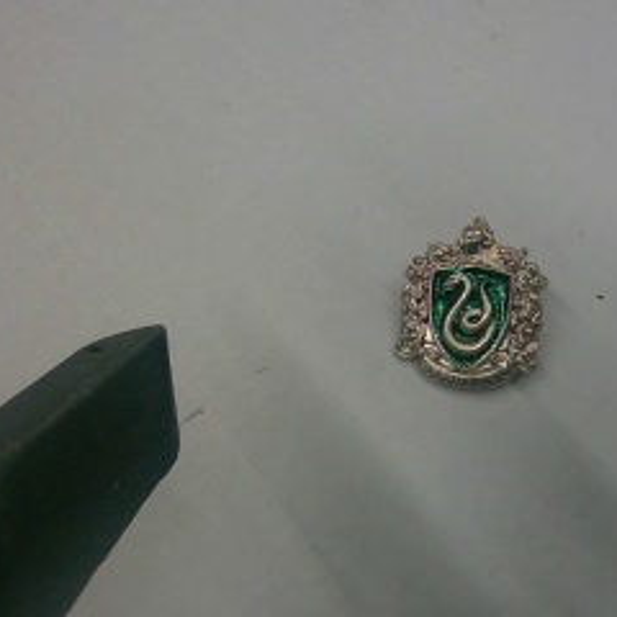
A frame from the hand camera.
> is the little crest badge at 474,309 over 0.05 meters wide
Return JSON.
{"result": false}
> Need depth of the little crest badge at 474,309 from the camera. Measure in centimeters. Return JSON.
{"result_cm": 12.8}
